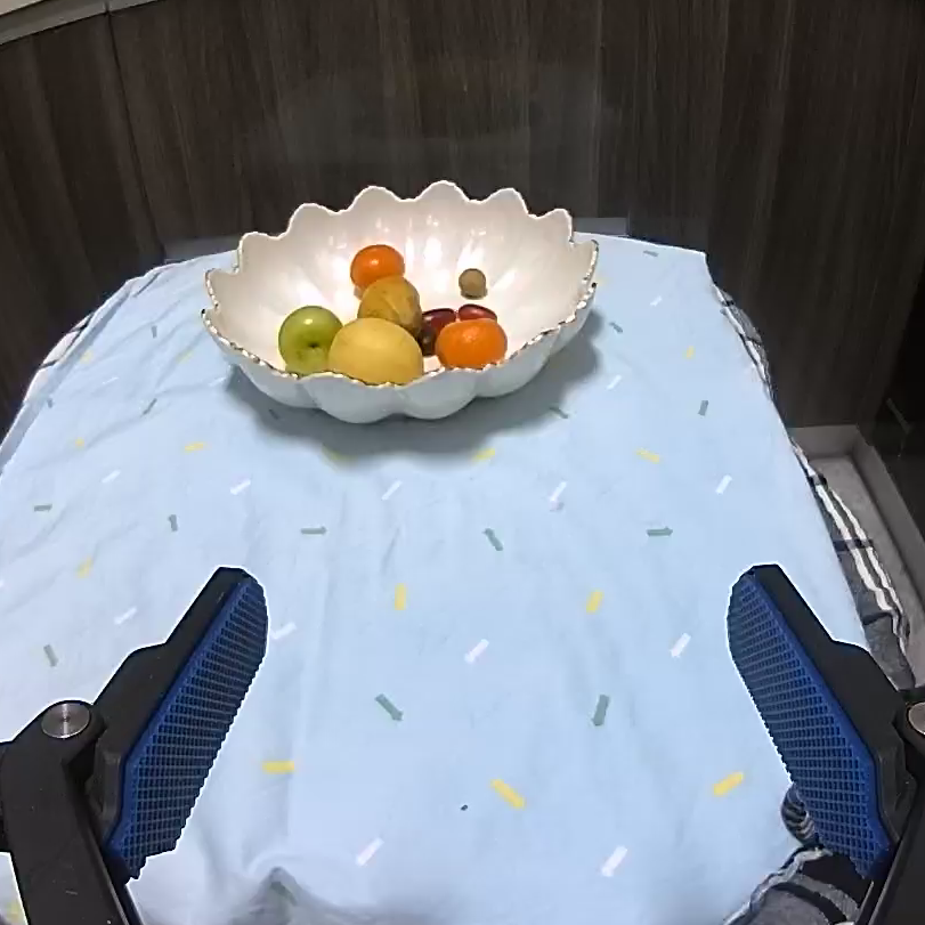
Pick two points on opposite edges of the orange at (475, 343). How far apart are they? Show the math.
Real size ~ 4.6 cm
Endpoints: (436, 343), (506, 343)
Apparent size = 506 - 436 = 70 px
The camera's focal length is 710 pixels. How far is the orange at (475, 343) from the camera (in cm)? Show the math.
Depth = focal length * real size / apparent size = 710 * 4.6 / 70 = 46.7 cm
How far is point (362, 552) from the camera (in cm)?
36.2
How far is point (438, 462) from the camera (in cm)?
41.5
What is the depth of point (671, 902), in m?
0.208
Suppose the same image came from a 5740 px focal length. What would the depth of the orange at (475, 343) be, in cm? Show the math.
Depth = focal length * real size / apparent size = 5740 * 4.6 / 70 = 377.2 cm
